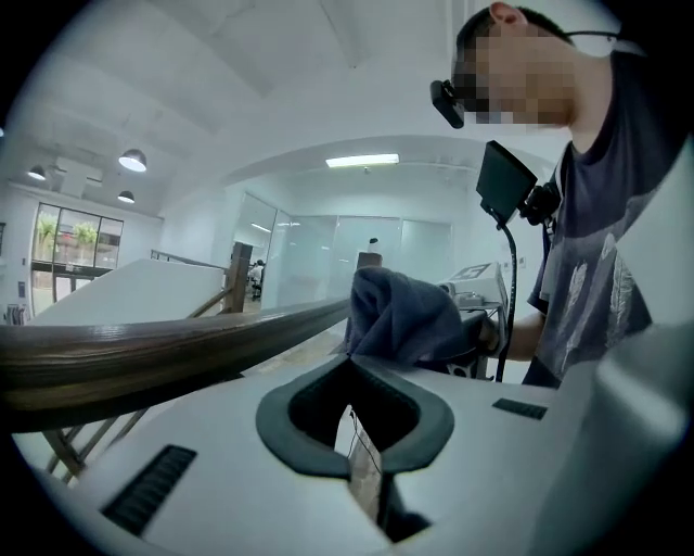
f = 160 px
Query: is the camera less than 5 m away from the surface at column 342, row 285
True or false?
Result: true
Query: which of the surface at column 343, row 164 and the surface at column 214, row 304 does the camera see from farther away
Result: the surface at column 343, row 164
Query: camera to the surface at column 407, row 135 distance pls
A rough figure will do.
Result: 0.9 m
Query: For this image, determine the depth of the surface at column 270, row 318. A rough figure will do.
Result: 0.2 m
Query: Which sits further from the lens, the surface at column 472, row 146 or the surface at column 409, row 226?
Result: the surface at column 409, row 226
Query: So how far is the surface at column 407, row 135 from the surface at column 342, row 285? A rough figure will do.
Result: 2.5 m
